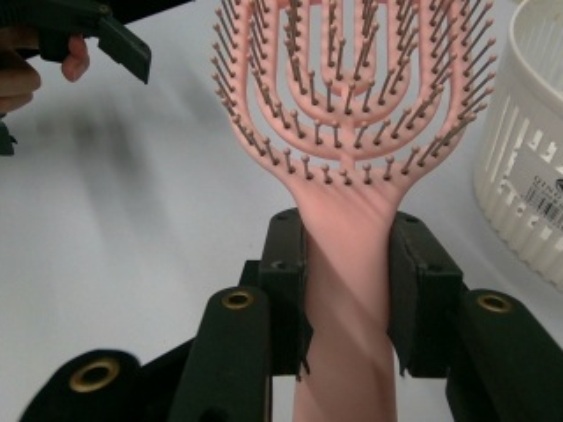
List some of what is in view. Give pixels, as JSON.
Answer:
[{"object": "pink vented hairbrush", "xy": [347, 113]}]

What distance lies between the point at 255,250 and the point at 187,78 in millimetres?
207

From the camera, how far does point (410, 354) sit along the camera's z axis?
7.2 centimetres

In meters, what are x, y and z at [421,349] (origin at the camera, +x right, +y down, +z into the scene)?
(0.027, 0.027, 0.072)

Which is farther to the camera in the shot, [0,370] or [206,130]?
[206,130]

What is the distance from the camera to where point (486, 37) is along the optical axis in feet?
1.070

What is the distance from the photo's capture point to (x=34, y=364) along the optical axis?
220 mm

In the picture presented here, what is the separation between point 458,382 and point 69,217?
0.283 meters

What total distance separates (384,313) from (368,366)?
0.012 m

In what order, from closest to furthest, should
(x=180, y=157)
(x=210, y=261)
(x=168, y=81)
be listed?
(x=210, y=261), (x=180, y=157), (x=168, y=81)

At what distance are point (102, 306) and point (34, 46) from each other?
179mm

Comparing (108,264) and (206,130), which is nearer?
(108,264)

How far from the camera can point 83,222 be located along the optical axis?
0.906 feet

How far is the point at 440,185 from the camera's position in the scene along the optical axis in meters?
0.240

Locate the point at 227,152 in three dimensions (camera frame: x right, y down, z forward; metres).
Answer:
(-0.040, -0.045, 0.293)

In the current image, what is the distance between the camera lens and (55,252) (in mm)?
264

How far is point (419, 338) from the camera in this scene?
71 millimetres

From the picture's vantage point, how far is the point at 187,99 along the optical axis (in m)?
0.342
